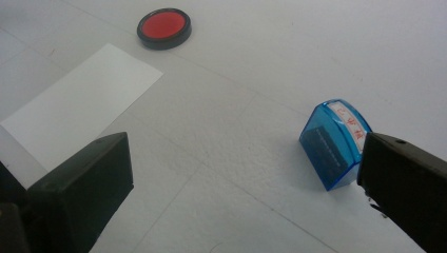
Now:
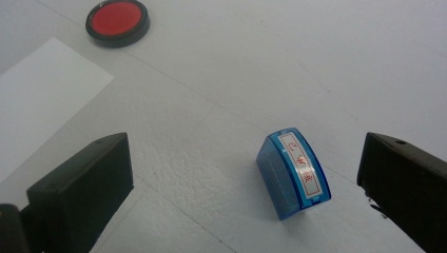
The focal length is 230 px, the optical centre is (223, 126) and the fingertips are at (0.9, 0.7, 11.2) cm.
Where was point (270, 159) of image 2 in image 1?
[318, 129]
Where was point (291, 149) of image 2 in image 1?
[341, 113]
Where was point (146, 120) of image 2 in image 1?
[194, 108]
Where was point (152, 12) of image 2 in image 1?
[193, 19]
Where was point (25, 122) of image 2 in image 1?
[87, 113]
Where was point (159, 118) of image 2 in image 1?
[206, 106]
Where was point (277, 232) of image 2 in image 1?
[325, 201]
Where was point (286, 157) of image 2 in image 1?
[337, 119]
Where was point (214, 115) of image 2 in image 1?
[256, 102]
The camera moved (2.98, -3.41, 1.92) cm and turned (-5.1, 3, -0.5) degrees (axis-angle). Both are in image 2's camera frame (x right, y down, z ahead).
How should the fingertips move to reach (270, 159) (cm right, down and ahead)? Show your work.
In image 1: (318, 129)
Lens distortion: small
Corrected for the turn = (318, 129) rotated by (5.1, -3, 0.5) degrees = (304, 109)
Shift in y = 109 − 159 = -50 px
Pixels from centre = 109 − 126 = -17 px
Depth = (focal length × move down − pixels from centre × move ahead) ÷ shift = (230 × (-3.41) − (-17) × 1.92) ÷ (-50) = (-784.3 − (-32.64)) ÷ (-50) = -751.66 ÷ (-50) = 15.0 cm
Right of the camera = (x − centre x) × depth ÷ focal length = (270 − 223) × 15.0 ÷ 230 = 3.1 cm
Down from the camera = (y − centre y) × depth ÷ focal length = (159 − 126) × 15.0 ÷ 230 = 2.2 cm
Offset = (right, down, depth) − fingertips = (3.1, 2.2, 15.0) − (0.9, 0.7, 11.2) = (2.2, 1.5, 3.8) cm
Is that point where the fingertips would close? no
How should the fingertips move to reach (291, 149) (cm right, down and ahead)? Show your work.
In image 1: (341, 113)
Lens distortion: small
Corrected for the turn = (341, 113) rotated by (5.1, -3, 0.5) degrees = (327, 94)
Shift in y = 94 − 149 = -55 px
Pixels from centre = 94 − 126 = -32 px
Depth = (focal length × move down − pixels from centre × move ahead) ÷ shift = (230 × (-3.41) − (-32) × 1.92) ÷ (-55) = (-784.3 − (-61.44)) ÷ (-55) = -722.86 ÷ (-55) = 13.1 cm
Right of the camera = (x − centre x) × depth ÷ focal length = (291 − 223) × 13.1 ÷ 230 = 3.9 cm
Down from the camera = (y − centre y) × depth ÷ focal length = (149 − 126) × 13.1 ÷ 230 = 1.3 cm
Offset = (right, down, depth) − fingertips = (3.9, 1.3, 13.1) − (0.9, 0.7, 11.2) = (3.0, 0.6, 1.9) cm
Is that point where the fingertips would close? no
